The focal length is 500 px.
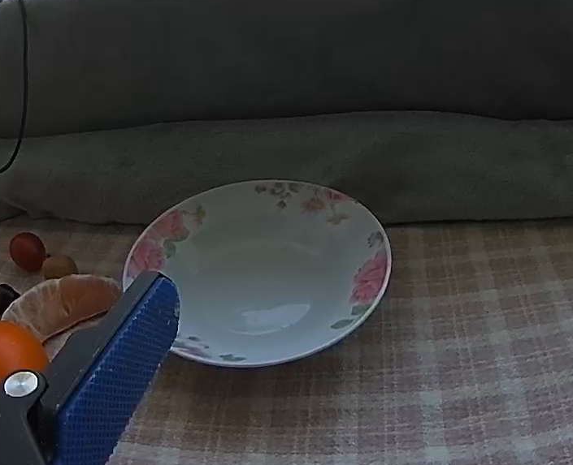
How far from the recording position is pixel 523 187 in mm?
354

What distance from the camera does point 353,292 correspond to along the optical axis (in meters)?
0.31

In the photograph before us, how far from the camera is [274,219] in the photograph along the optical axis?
387 millimetres

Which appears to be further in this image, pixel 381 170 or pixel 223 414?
pixel 381 170

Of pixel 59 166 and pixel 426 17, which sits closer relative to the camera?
pixel 426 17

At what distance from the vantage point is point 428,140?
366mm

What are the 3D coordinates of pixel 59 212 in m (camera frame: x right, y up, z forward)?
(-0.209, 0.010, 0.428)

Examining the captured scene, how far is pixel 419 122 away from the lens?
1.212ft

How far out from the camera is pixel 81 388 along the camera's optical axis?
0.08 meters

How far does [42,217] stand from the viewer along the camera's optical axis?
44.3 cm

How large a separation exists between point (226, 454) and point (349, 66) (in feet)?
0.94

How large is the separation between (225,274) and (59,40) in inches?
9.65

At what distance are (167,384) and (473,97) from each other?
0.31m

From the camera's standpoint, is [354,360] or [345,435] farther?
[354,360]

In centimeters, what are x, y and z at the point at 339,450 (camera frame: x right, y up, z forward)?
(2.3, -11.8, 24.9)

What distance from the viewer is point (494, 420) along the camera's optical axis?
0.24m

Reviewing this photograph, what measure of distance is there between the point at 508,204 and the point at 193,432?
278 mm

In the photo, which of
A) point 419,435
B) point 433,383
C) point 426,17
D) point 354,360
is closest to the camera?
point 419,435

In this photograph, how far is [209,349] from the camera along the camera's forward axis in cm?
28.1

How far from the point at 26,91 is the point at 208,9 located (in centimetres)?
17.2

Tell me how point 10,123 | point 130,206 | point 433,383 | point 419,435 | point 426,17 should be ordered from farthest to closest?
point 10,123
point 130,206
point 426,17
point 433,383
point 419,435

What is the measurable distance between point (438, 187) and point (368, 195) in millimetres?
55

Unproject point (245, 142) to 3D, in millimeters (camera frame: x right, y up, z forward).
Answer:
(-33, 71, 393)
